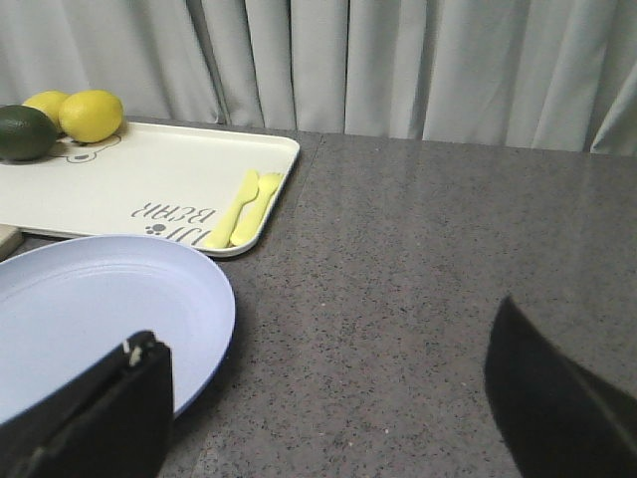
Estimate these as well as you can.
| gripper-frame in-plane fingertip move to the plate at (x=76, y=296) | left: 207 mm and down: 130 mm |
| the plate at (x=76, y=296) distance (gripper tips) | 365 mm |
